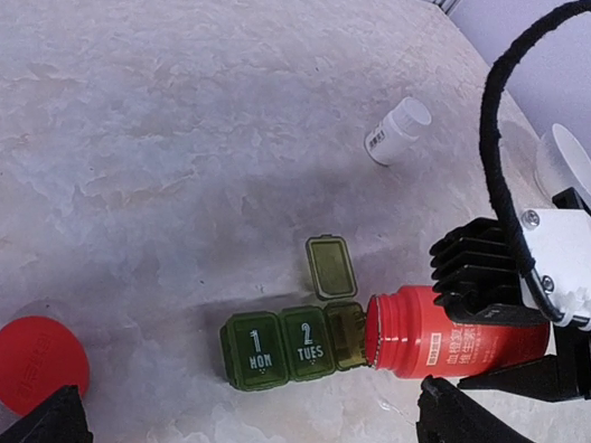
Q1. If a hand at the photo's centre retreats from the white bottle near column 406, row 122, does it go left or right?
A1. left

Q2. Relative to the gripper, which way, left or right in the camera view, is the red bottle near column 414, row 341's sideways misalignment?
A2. right

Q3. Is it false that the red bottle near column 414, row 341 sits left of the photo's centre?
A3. yes

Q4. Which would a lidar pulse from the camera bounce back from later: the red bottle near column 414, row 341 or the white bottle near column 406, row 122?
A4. the white bottle

